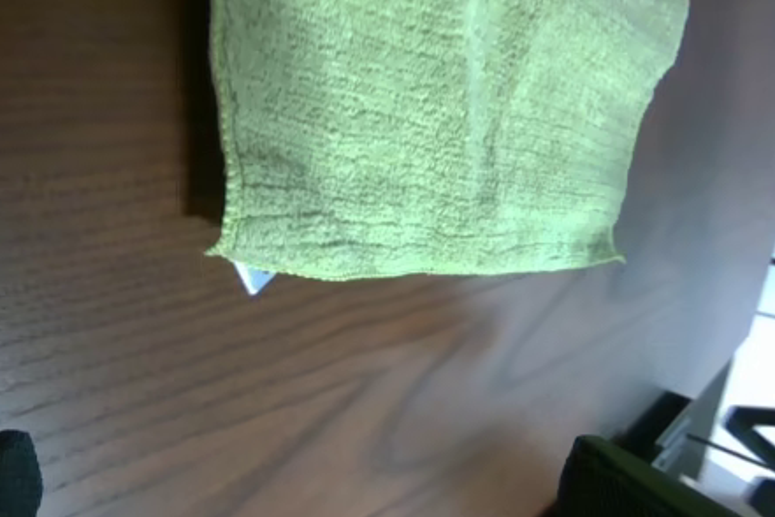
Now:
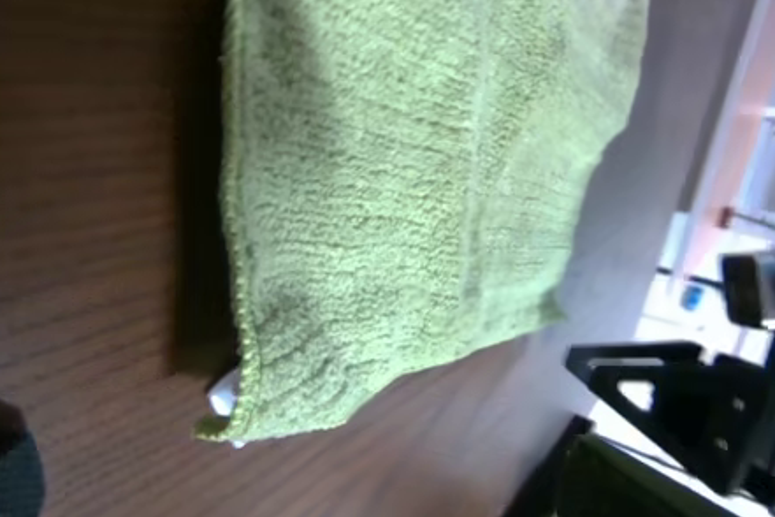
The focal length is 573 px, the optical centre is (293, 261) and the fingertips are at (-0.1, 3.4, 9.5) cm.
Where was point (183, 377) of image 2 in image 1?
[200, 220]
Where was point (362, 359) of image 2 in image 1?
[369, 241]
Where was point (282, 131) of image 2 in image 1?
[269, 20]
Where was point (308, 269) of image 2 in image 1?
[306, 146]
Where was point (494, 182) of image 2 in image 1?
[508, 99]
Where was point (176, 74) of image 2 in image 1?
out of view
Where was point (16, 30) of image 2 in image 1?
out of view
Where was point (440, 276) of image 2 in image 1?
[447, 178]
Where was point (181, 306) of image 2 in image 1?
[192, 156]
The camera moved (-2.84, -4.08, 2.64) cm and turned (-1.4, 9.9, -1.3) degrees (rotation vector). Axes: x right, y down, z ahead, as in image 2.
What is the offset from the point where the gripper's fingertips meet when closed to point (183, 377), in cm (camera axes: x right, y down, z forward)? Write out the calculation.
Match in image 1: (200, 220)
Lens distortion: small
Corrected for the turn = (200, 220) rotated by (1.4, -9.9, 1.3) degrees = (95, 200)
Parallax in y = 200 − 377 = -177 px
Pixels from centre = 200 − 261 = -61 px
Depth = (focal length × move down − pixels from centre × move ahead) / parallax = (573 × (-4.08) − (-61) × 2.64) / (-177) = (-2337.84 − (-161.04)) / (-177) = -2176.8 / (-177) = 12.3 cm
Right of the camera = (x − centre x) × depth / focal length = (183 − 293) × 12.3 / 573 = -2.4 cm
Down from the camera = (y − centre y) × depth / focal length = (377 − 261) × 12.3 / 573 = 2.5 cm
From the fingertips = (right, down, depth) − fingertips = (-2.4, 2.5, 12.3) − (-0.1, 3.4, 9.5) = (-2.3, -0.9, 2.8) cm
If I closed now, would that point be between the fingertips? no
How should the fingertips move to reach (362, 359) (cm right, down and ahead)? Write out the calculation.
Match in image 1: (369, 241)
Lens distortion: small
Corrected for the turn = (369, 241) rotated by (1.4, -9.9, 1.3) degrees = (270, 228)
Parallax in y = 228 − 359 = -131 px
Pixels from centre = 228 − 261 = -33 px
Depth = (focal length × move down − pixels from centre × move ahead) / parallax = (573 × (-4.08) − (-33) × 2.64) / (-131) = (-2337.84 − (-87.12)) / (-131) = -2250.72 / (-131) = 17.2 cm
Right of the camera = (x − centre x) × depth / focal length = (362 − 293) × 17.2 / 573 = 2.1 cm
Down from the camera = (y − centre y) × depth / focal length = (359 − 261) × 17.2 / 573 = 2.9 cm
From the fingertips = (right, down, depth) − fingertips = (2.1, 2.9, 17.2) − (-0.1, 3.4, 9.5) = (2.2, -0.5, 7.7) cm
If I closed now, would that point be between the fingertips? no
